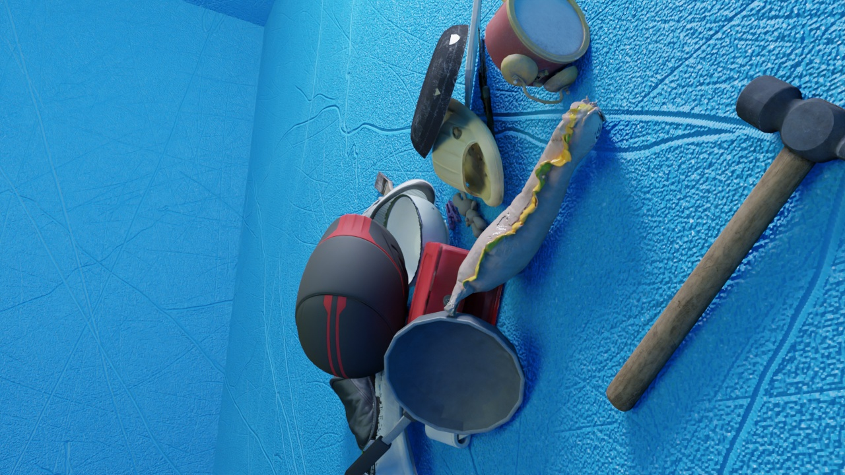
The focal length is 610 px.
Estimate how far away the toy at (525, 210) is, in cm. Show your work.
Edge pixels: (597, 106), (451, 315)
Real span across the line of sight ≈ 29.5 cm
Apparent span = √((597 - 451)² + (315 - 106)²) = 255 px
Depth = focal length · real span / apparent span = 610 · 29.5 / 255 = 70.6 cm
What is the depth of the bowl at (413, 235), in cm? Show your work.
Edge pixels: (404, 193), (411, 285)
Real span across the line of sight ≈ 15.2 cm
Apparent span = √((411 - 404)² + (285 - 193)²) = 92 px
Depth = focal length · real span / apparent span = 610 · 15.2 / 92 = 100.8 cm
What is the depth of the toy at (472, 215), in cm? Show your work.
Edge pixels: (457, 192), (481, 232)
Real span across the line of sight ≈ 7.2 cm
Apparent span = √((481 - 457)² + (232 - 192)²) = 47 px
Depth = focal length · real span / apparent span = 610 · 7.2 / 47 = 93.4 cm
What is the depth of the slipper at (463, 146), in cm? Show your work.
Edge pixels: (451, 99), (497, 205)
Real span across the line of sight ≈ 17.4 cm
Apparent span = √((497 - 451)² + (205 - 99)²) = 116 px
Depth = focal length · real span / apparent span = 610 · 17.4 / 116 = 91.5 cm
